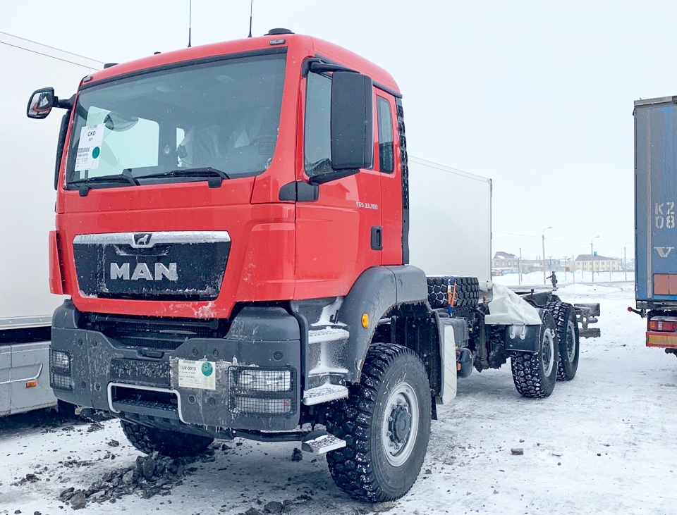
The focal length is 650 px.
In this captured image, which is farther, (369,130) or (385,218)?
(385,218)

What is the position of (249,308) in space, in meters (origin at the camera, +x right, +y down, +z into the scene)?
(-0.52, 0.30, 3.80)

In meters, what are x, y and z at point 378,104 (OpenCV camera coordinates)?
(0.29, -1.12, 4.76)

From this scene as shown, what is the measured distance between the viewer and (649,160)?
867cm

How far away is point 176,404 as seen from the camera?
3.99 m

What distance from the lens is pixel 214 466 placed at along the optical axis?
536 cm

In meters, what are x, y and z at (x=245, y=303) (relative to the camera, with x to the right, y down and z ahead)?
(-0.55, 0.28, 3.84)

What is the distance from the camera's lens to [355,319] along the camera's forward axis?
4.14 m

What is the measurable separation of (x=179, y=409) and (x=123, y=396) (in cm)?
57

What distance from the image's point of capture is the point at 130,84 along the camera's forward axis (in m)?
4.52

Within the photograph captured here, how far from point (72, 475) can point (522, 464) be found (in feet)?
11.8

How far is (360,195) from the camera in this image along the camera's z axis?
14.6 ft

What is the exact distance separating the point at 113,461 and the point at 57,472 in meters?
0.45

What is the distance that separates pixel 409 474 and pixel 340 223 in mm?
1894

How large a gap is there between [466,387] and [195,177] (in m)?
5.99

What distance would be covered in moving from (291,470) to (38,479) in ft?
6.36

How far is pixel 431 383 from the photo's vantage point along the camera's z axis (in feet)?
17.4

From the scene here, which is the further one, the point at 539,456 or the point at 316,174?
the point at 539,456

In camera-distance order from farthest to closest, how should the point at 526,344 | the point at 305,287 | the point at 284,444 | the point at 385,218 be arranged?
the point at 526,344 > the point at 284,444 > the point at 385,218 > the point at 305,287

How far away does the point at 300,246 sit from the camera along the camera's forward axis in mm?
3787

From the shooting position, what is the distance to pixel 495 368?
25.8ft

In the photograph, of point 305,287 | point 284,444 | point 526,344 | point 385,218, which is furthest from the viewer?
point 526,344
